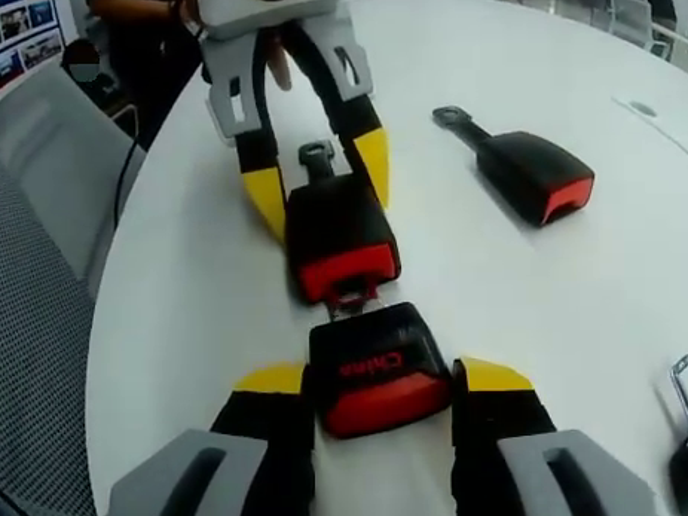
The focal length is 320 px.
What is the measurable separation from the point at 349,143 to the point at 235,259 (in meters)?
0.099

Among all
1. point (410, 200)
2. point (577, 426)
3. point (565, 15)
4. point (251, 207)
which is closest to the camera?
point (577, 426)

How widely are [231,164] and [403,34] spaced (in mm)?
471

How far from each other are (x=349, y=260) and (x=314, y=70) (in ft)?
0.392

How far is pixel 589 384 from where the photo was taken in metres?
0.100

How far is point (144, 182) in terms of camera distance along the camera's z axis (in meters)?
0.289

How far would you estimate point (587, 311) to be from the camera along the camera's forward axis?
0.122 meters

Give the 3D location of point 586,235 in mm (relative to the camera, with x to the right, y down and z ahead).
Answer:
(145, -10, 148)

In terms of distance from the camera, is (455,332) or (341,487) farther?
(455,332)

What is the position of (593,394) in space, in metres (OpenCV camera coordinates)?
(0.107, 0.065, 0.097)

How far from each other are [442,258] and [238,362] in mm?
118

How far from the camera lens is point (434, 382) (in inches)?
3.96

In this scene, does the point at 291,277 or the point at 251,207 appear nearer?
the point at 291,277

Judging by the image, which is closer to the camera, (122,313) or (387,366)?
(387,366)

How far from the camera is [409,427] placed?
113mm

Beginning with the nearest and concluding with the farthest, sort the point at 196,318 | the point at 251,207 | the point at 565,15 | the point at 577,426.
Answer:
1. the point at 577,426
2. the point at 196,318
3. the point at 251,207
4. the point at 565,15

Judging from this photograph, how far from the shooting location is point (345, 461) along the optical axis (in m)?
0.108

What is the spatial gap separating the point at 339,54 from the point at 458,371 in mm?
175

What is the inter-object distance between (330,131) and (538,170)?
18.4 centimetres

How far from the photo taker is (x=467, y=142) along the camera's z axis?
22.2 centimetres

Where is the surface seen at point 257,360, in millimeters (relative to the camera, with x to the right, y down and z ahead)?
(-42, 50, 144)

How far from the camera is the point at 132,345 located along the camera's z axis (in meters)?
0.160

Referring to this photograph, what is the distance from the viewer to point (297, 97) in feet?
1.122
